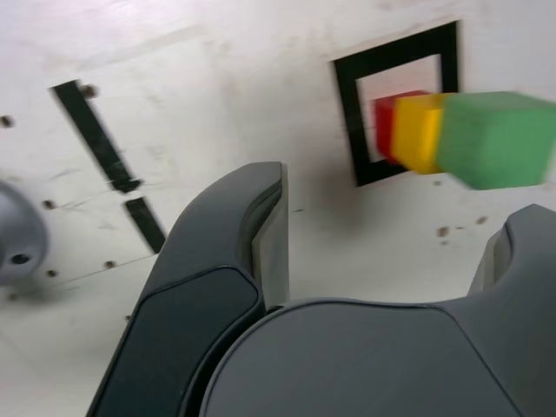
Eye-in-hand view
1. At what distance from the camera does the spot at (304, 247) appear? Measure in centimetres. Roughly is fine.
Approx. 32 centimetres.
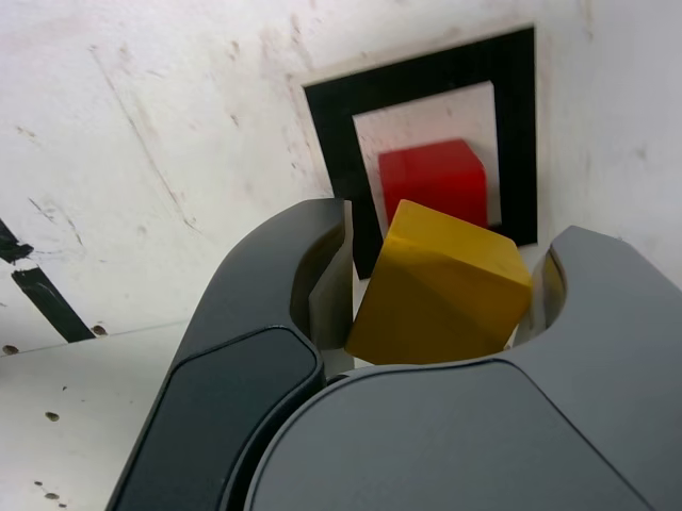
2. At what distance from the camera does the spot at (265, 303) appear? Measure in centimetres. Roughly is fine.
Approx. 8 centimetres.
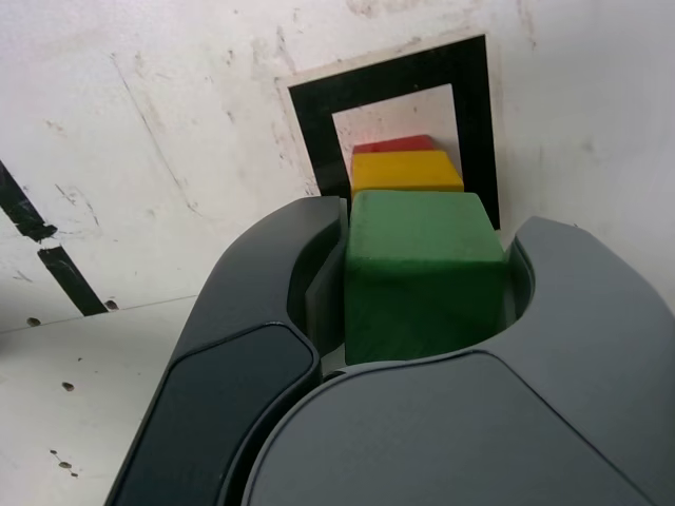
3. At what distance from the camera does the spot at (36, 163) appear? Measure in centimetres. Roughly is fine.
Approx. 23 centimetres.
